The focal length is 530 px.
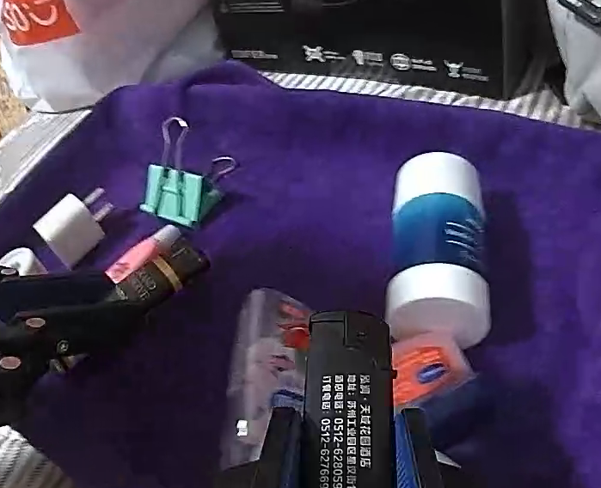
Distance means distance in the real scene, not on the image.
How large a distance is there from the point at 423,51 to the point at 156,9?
0.634 feet

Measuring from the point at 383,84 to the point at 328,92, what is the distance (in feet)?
0.260

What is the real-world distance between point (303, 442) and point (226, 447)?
0.176 ft

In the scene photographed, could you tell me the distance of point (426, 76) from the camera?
30.9 cm

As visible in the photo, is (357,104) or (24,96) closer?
(357,104)

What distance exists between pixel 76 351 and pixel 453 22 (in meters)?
0.252

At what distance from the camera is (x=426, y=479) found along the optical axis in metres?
0.085

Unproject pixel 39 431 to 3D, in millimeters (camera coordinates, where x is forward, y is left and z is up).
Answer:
(190, 110, -75)

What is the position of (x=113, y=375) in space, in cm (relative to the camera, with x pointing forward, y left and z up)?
(21.8, 8.3, -5.6)

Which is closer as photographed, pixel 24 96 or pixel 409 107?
pixel 409 107

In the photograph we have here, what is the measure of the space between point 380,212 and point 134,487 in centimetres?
15.7

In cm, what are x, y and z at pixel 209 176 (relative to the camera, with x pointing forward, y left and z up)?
(29.3, 5.1, 3.8)

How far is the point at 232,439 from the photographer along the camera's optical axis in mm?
153

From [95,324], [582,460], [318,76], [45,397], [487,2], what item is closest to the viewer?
[582,460]

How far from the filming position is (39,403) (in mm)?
212

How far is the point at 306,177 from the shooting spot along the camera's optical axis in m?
0.270

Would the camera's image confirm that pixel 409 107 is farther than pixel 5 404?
Yes

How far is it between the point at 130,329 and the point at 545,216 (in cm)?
17.9

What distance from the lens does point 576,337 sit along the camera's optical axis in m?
0.173

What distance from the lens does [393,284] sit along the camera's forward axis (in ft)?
0.582

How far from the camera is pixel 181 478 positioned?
0.177m

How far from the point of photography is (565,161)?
0.203 meters

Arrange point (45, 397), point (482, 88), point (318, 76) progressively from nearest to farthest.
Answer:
point (45, 397)
point (482, 88)
point (318, 76)
